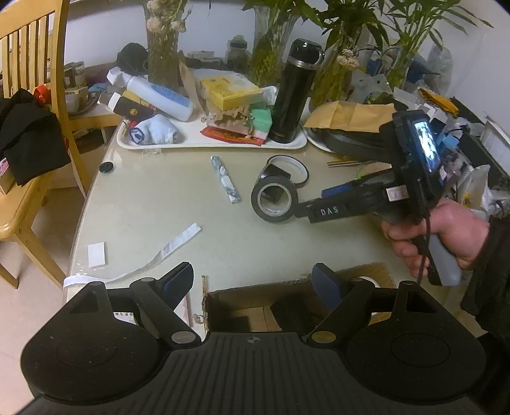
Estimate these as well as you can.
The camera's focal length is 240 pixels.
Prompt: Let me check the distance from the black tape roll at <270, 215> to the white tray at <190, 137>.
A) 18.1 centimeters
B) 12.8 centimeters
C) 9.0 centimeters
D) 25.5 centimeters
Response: D

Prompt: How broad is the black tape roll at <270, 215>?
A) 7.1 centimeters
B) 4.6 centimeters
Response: A

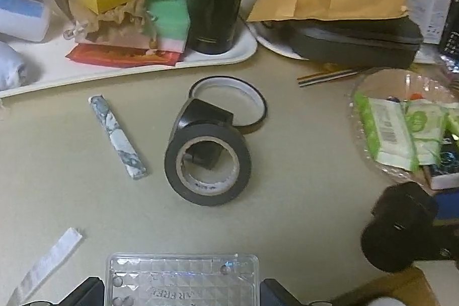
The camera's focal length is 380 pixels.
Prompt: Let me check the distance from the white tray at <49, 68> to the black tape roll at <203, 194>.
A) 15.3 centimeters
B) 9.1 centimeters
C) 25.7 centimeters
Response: C

